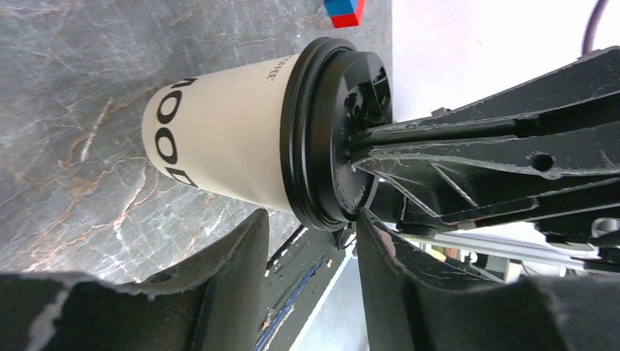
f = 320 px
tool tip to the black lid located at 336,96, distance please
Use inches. About 2.3 in
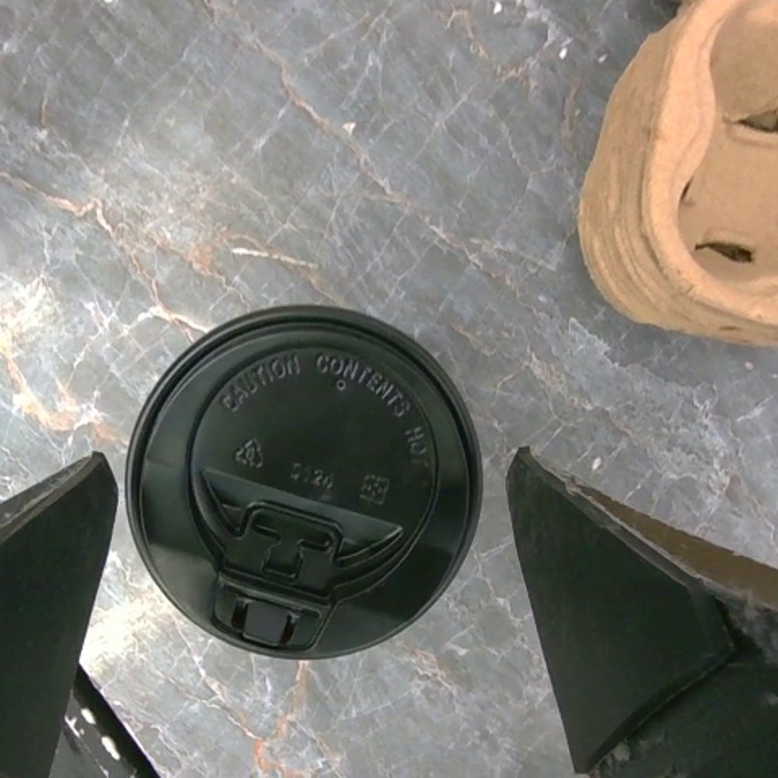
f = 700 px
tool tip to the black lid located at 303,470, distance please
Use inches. About 0.7 in
